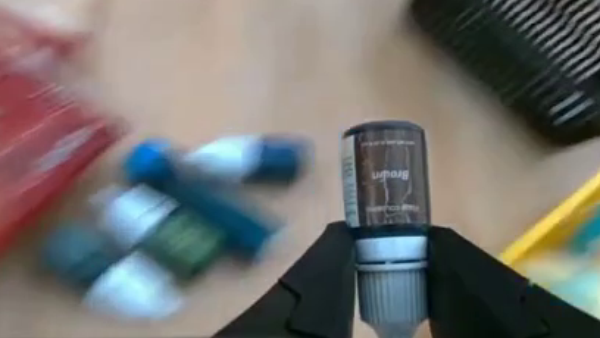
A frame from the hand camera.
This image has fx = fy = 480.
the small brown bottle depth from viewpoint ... 10 cm
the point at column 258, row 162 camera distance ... 21 cm
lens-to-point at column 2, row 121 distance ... 17 cm
